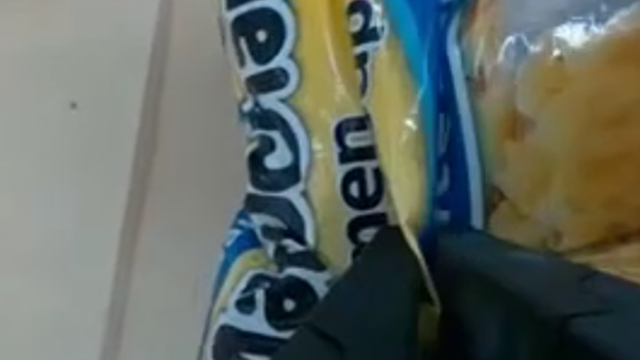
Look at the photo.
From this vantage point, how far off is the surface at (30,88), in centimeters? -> It's about 12.5 centimeters away.
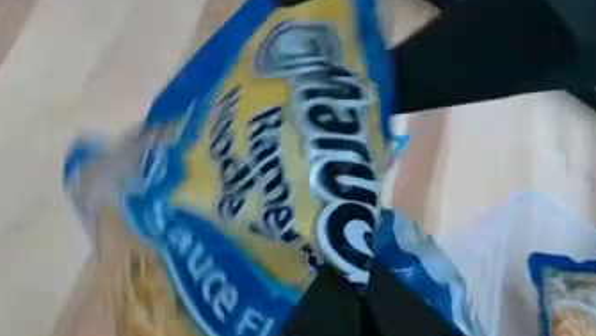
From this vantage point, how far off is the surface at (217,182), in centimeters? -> It's about 12.9 centimeters away.
